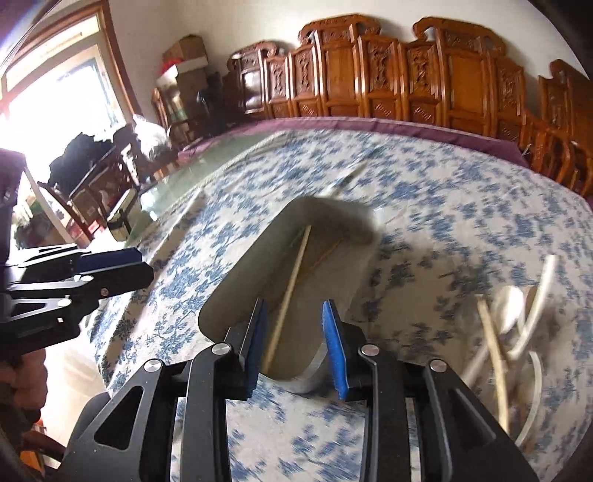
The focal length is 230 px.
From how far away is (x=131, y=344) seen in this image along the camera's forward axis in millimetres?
242

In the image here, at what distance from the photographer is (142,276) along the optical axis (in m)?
0.128

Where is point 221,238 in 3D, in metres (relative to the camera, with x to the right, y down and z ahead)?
(-0.121, -0.019, 0.361)

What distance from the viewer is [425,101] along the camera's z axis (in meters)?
0.835

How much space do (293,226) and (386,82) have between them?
3.794ft

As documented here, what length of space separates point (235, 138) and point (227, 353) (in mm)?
918

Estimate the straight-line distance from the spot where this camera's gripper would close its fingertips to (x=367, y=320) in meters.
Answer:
0.116

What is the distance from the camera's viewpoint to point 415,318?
0.658ft

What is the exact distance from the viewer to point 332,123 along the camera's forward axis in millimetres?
1079

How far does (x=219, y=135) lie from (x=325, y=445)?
5.531 feet

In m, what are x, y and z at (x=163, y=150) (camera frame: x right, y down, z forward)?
(-1.036, -0.784, 1.460)

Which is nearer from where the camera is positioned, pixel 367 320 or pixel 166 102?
pixel 367 320

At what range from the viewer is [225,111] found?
160.0cm

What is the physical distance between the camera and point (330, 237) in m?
0.304

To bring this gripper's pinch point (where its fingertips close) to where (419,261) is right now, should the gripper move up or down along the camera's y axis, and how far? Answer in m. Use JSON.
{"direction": "up", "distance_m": 0.023}

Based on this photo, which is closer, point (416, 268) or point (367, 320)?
point (367, 320)

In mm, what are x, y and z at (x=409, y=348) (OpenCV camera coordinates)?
(108, 93, 181)

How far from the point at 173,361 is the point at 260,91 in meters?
1.741

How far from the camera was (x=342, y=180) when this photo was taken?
1.325ft

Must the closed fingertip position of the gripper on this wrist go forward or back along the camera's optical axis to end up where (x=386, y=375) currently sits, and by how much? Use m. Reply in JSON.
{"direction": "back", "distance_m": 0.067}

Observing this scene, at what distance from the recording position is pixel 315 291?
0.251m

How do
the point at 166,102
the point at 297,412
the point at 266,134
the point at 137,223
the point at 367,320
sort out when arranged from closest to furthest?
the point at 297,412
the point at 367,320
the point at 137,223
the point at 266,134
the point at 166,102

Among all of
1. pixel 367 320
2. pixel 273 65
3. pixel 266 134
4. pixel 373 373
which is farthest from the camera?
pixel 273 65

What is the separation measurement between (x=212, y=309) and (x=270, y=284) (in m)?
0.084

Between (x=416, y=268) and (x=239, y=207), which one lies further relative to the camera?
(x=239, y=207)

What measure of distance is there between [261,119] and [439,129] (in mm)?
1226

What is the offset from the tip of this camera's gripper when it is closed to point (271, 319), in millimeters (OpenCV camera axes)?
(-26, 38, 109)
